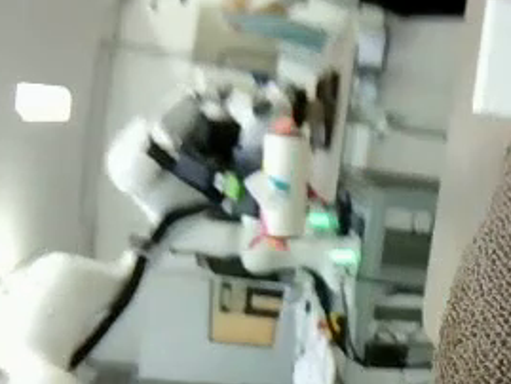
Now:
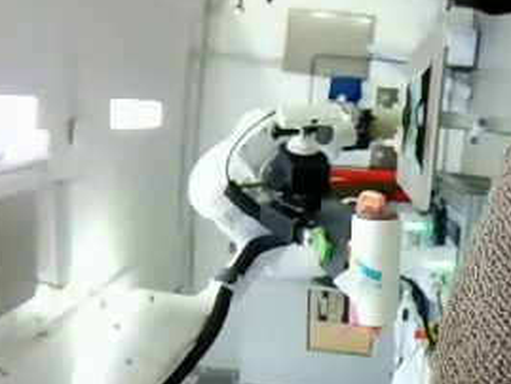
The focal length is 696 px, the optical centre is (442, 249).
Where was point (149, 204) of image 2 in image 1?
[53, 194]
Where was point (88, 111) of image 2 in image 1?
out of view
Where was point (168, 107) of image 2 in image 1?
[76, 96]
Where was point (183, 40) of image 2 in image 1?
[94, 30]
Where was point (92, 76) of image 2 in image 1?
[4, 62]
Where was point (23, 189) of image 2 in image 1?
out of view
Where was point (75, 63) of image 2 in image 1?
out of view
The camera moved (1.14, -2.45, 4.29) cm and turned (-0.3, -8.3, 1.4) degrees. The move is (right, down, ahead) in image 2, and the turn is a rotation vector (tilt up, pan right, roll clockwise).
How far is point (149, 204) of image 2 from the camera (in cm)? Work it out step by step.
In image 1: (53, 194)
Lens distortion: too large to triangulate
Depth ≈ 460.4 cm
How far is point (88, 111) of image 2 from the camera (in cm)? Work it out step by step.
In image 1: out of view, so can't triangulate
Depth ≈ 334.8 cm
